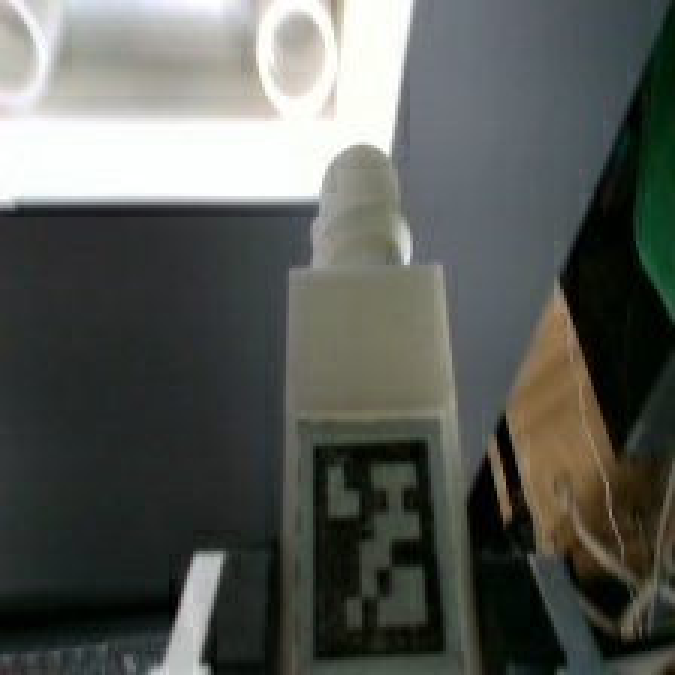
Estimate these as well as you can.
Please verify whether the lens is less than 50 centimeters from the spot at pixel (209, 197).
Yes
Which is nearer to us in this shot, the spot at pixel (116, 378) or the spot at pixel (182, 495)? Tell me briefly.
That's the spot at pixel (116, 378).
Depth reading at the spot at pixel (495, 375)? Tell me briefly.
Depth: 34.0 centimeters.
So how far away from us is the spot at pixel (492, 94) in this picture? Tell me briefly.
24.7 centimeters.
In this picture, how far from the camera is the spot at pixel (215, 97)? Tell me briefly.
The depth is 22.4 centimeters.
